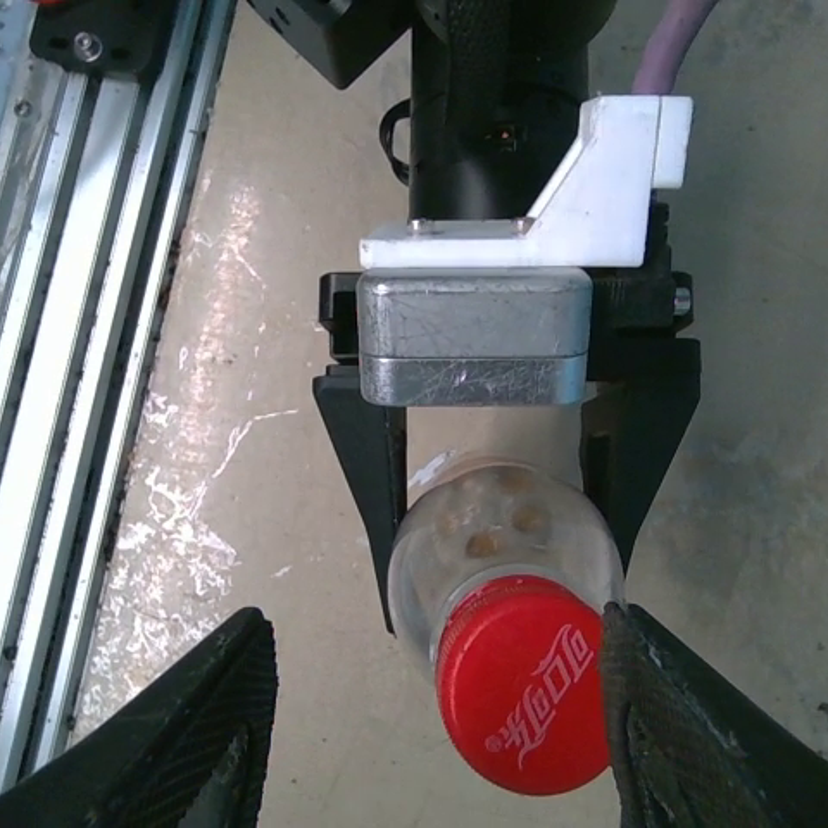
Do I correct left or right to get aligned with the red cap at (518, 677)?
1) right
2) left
1
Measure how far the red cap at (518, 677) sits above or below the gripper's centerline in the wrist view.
down by 8 millimeters
